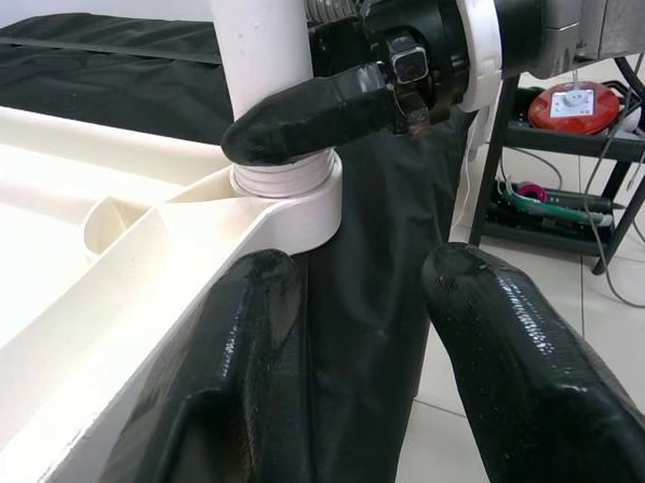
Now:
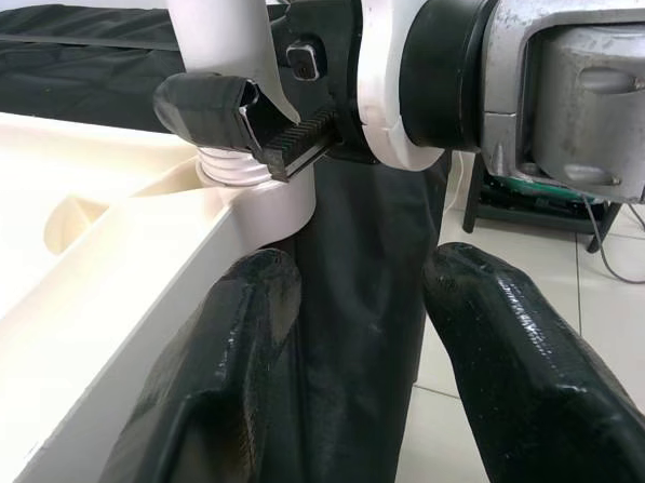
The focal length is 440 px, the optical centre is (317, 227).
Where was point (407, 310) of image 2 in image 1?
[413, 317]
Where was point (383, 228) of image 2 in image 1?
[392, 240]
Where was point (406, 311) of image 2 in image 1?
[412, 318]
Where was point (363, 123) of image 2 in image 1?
moved
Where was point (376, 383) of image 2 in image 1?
[381, 387]
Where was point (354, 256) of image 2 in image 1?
[364, 266]
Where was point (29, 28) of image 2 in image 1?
[57, 35]
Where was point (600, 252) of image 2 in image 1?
[605, 274]
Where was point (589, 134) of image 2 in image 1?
moved
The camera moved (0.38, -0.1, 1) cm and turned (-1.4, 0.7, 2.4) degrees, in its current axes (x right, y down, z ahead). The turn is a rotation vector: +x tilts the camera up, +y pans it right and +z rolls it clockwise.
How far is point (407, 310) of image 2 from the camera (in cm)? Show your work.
Match in image 1: (413, 317)
Lens distortion: small
With the camera's turn undone = (413, 317) rotated by (1.4, -0.7, -2.4) degrees = (410, 302)
Shift in y = 302 - 310 = -8 px, too small to triangulate
Depth ~ 19.4 cm
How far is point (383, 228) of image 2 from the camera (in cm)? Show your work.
Match in image 1: (392, 240)
Lens distortion: small
With the camera's turn undone = (392, 240) rotated by (1.4, -0.7, -2.4) degrees = (387, 226)
Shift in x = 387 - 383 = 4 px, too small to triangulate
Depth ~ 22.5 cm
